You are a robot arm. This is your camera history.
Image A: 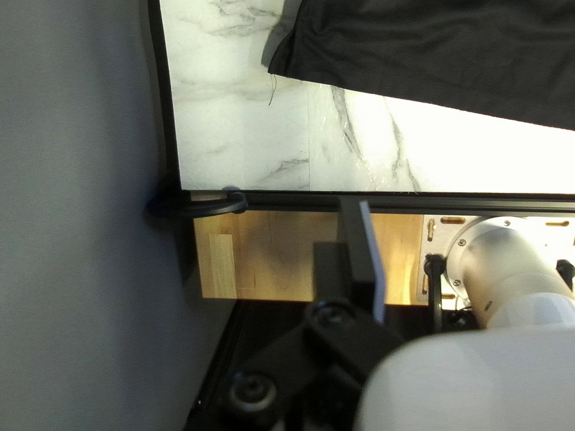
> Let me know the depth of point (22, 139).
38.6 cm.
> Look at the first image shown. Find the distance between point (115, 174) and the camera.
52.8 cm.
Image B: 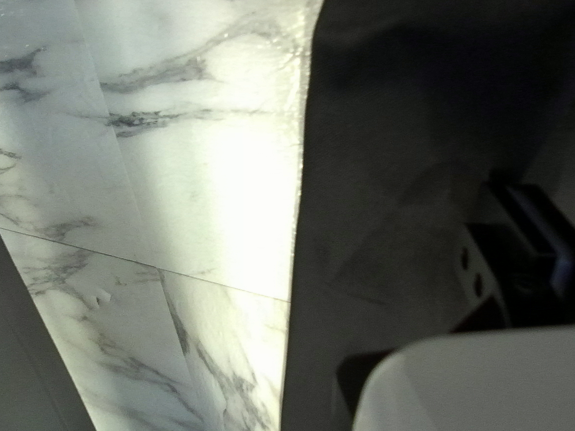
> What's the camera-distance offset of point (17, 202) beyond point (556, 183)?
18.1 cm.
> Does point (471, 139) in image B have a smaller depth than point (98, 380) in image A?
Yes.
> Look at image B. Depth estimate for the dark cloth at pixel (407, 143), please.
19.9 cm.
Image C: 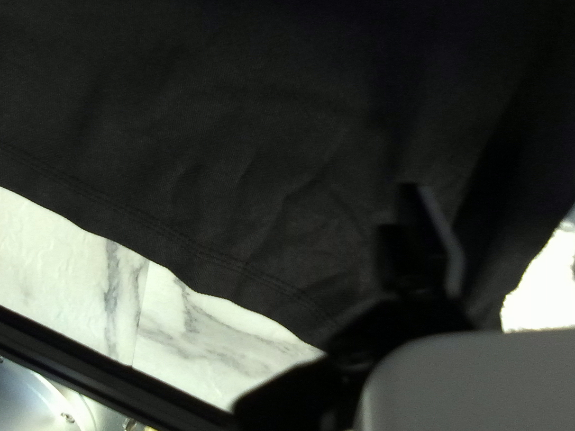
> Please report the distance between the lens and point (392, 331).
10.9 cm.
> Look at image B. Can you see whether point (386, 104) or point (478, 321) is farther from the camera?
Point (386, 104).
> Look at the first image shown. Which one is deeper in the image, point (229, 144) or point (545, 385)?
Point (229, 144).
